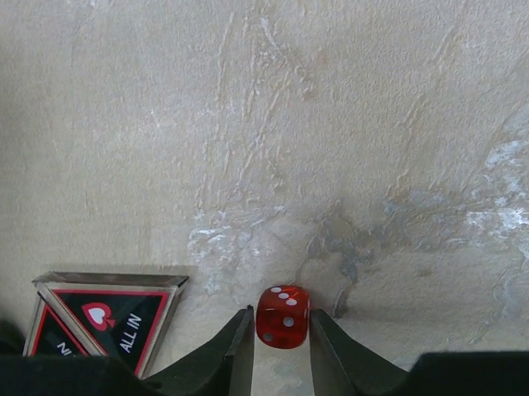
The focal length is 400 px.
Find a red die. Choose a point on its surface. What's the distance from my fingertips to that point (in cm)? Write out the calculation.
Where the fingertips would meet: pixel (281, 315), depth ≈ 14.6 cm
Red die: pixel (284, 301), depth ≈ 14.8 cm
Ahead = object depth - fingertip depth = 14.8 - 14.6 = 0.2 cm
Right of the fingertips ≈ 0.1 cm
Down from the fingertips ≈ -0.5 cm
Distance = √(ahead² + right² + down²) = √(0.2² + 0.1² + (-0.5)²) = 0.5 cm
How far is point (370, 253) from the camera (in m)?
0.15
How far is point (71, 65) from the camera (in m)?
0.15
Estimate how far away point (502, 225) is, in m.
0.13
